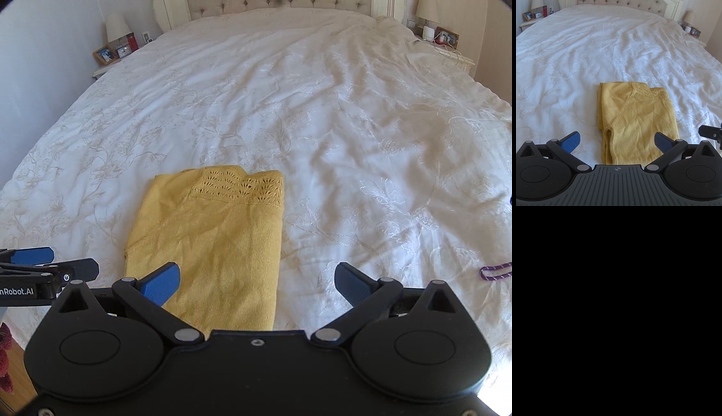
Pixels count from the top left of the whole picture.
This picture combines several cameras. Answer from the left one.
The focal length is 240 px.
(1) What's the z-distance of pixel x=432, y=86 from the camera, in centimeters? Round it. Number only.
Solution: 50
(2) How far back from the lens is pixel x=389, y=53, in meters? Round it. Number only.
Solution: 0.66
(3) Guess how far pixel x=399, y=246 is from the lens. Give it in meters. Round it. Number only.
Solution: 0.26
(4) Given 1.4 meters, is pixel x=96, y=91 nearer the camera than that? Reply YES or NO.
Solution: YES
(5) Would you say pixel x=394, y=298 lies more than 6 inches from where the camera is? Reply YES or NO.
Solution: NO
